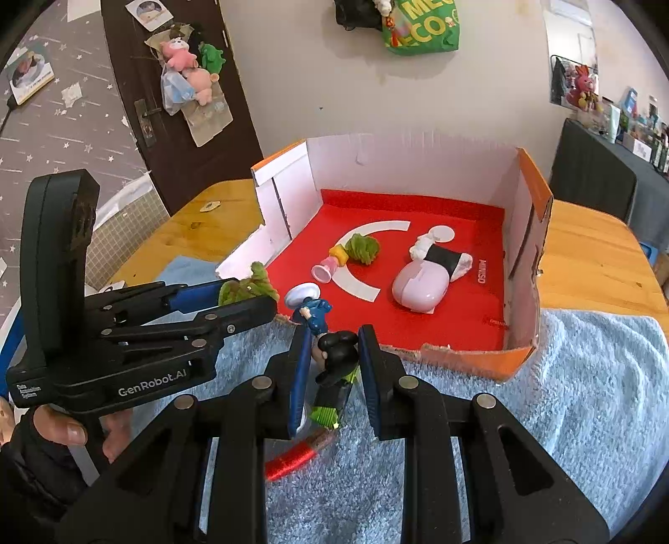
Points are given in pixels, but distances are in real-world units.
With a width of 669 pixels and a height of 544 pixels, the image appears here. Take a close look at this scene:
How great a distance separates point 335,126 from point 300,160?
3.851 feet

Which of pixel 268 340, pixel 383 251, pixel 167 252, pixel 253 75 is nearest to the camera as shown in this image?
pixel 268 340

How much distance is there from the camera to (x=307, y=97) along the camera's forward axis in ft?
4.049

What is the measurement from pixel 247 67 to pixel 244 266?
5.252ft

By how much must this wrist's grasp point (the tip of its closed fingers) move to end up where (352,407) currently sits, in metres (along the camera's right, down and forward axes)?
(0.013, 0.065, 0.038)

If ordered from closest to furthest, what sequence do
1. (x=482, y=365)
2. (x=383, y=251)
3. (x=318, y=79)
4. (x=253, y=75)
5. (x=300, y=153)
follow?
(x=482, y=365) < (x=383, y=251) < (x=300, y=153) < (x=318, y=79) < (x=253, y=75)

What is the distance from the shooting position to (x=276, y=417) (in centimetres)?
6.3

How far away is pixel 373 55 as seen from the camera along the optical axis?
923 millimetres

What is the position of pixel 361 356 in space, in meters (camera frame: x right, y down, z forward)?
(0.012, 0.037, 0.101)

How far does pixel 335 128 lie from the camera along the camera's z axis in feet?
4.296

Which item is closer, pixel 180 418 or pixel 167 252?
pixel 180 418

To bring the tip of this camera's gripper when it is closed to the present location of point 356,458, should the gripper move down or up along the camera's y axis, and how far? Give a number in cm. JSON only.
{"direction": "down", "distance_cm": 9.1}

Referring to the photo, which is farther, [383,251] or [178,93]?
[178,93]

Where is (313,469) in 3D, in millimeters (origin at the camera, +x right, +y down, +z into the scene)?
(-13, 138, 136)

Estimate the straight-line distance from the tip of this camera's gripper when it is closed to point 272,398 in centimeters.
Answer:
6.2

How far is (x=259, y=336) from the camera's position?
0.753 feet

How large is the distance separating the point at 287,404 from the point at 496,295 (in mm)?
211

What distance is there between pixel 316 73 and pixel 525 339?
4.839ft

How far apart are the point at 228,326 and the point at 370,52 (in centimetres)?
134.5

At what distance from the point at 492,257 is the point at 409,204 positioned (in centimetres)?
12.7

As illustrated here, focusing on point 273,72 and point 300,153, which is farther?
point 273,72

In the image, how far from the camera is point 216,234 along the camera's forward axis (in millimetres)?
409

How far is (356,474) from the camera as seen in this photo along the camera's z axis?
0.426 feet

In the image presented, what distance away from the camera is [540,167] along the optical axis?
914mm

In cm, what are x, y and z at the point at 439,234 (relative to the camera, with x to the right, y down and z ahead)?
(12.5, -3.9, 28.4)

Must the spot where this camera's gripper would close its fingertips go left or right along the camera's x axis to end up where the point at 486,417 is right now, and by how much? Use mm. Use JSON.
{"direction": "right", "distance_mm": 42}

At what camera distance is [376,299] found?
0.232m
